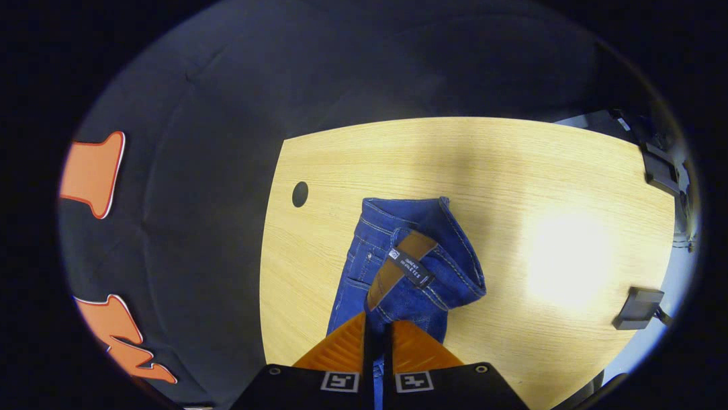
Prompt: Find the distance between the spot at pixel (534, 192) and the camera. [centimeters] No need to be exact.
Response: Maybe 17 centimeters.

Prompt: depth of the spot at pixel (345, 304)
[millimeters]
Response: Looks like 287 millimeters.

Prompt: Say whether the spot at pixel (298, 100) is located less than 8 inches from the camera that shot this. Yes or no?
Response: no

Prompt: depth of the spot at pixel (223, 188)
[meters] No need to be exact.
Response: Somewhere near 0.37 meters.

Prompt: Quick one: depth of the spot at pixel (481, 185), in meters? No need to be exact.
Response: It's about 0.21 meters away.

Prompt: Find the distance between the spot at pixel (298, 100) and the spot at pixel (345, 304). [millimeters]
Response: The distance is about 493 millimeters.

